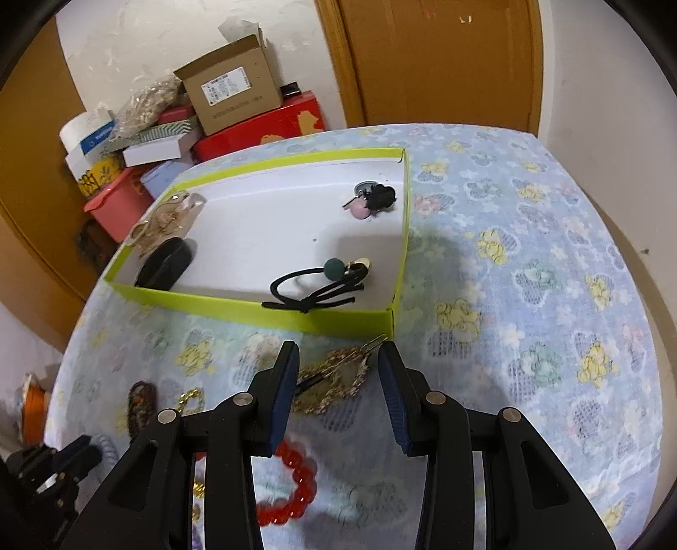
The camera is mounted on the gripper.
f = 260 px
Which of point (226,151) and point (403,469) is at the greater distance from the camera?
=> Point (226,151)
point (473,317) or point (256,97) nearer to camera
=> Point (473,317)
Does point (328,375) or point (205,294) sit farther from the camera?
=> Point (205,294)
